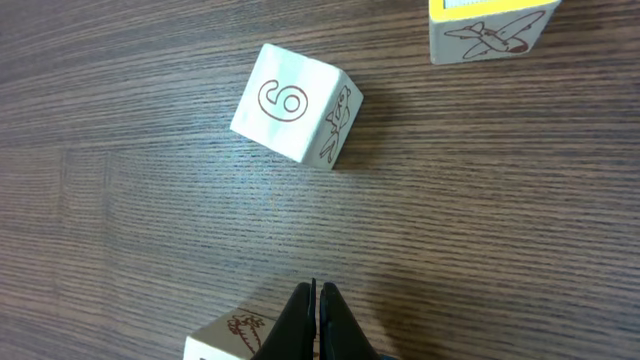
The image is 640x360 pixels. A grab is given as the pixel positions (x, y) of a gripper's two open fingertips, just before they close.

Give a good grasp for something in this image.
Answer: [[234, 99], [405, 136]]

